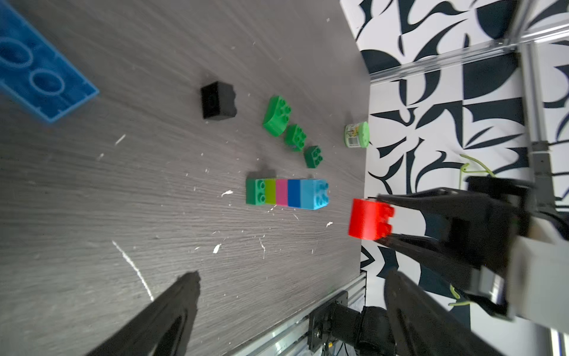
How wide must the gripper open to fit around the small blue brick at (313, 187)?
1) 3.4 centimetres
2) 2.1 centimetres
1
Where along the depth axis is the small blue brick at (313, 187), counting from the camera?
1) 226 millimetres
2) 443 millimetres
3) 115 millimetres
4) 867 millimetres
1
